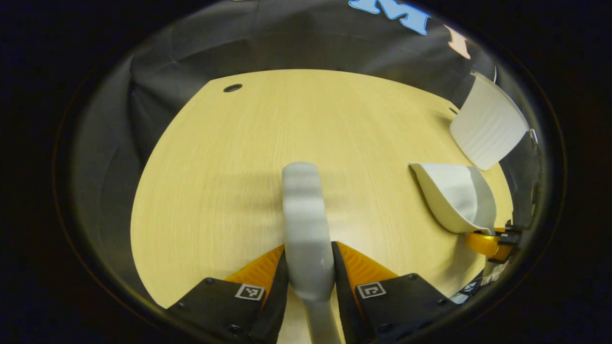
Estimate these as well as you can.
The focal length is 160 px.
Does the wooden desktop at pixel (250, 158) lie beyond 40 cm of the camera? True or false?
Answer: False.
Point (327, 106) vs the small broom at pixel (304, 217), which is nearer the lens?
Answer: small broom at pixel (304, 217)
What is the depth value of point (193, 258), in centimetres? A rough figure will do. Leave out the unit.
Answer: 15
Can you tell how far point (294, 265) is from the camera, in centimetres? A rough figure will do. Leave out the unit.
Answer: 10
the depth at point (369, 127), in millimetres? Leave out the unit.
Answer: 286
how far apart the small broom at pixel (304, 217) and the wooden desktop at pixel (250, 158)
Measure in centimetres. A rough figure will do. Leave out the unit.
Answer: 16
